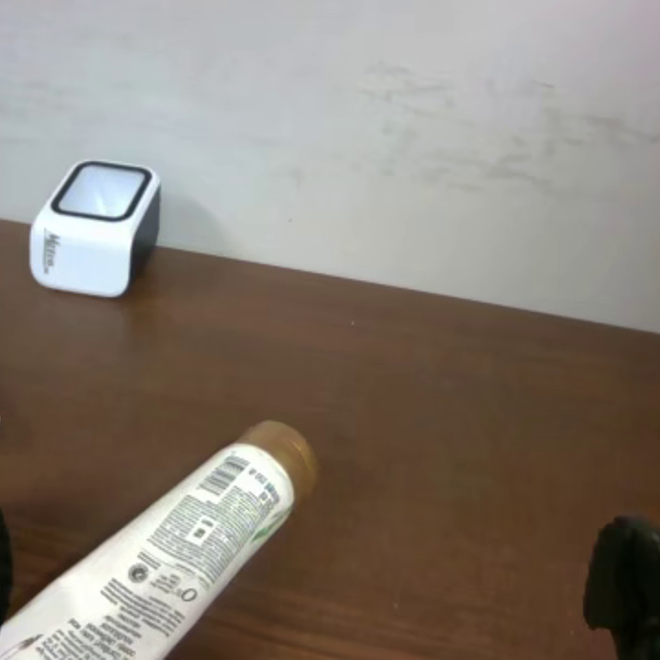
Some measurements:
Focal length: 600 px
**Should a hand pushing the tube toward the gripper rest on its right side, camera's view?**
No

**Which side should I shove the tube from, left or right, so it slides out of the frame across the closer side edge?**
Right

